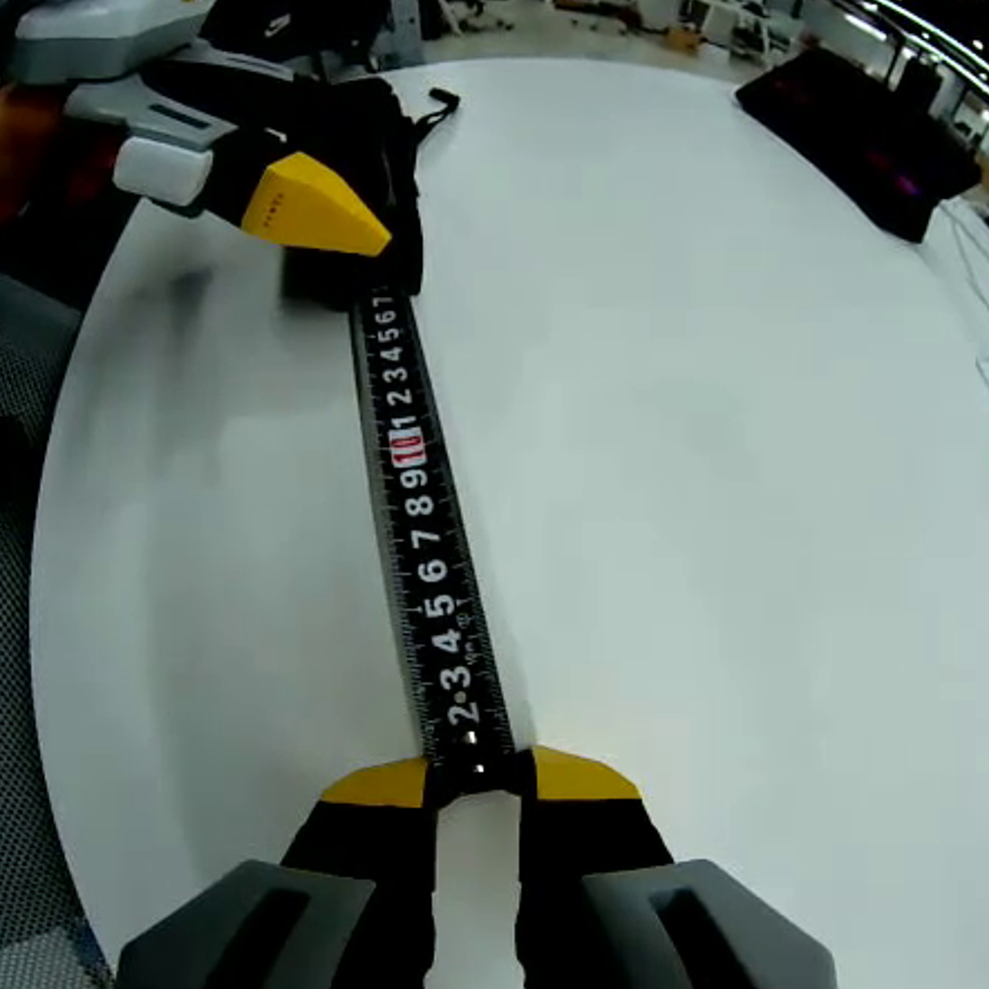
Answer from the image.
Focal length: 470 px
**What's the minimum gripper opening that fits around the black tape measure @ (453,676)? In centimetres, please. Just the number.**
2.2

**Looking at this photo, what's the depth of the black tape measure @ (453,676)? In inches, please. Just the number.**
4.5

